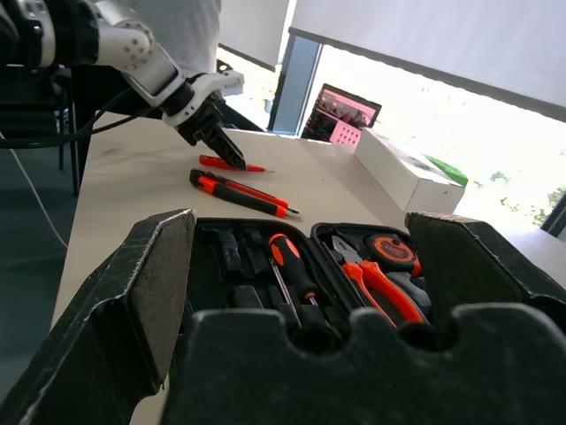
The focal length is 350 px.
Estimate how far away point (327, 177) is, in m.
0.62
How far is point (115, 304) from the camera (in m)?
0.06
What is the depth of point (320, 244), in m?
0.37
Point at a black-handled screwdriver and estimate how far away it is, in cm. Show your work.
Pixel: (286, 254)
Endpoints: (283, 276), (305, 265)
Size in the image = √((305 - 283)² + (276 - 265)²) = 25 px
Real size ≈ 2.4 cm
Distance from the camera = focal length × real size / size in the image = 350 × 2.4 / 25 = 33.6 cm
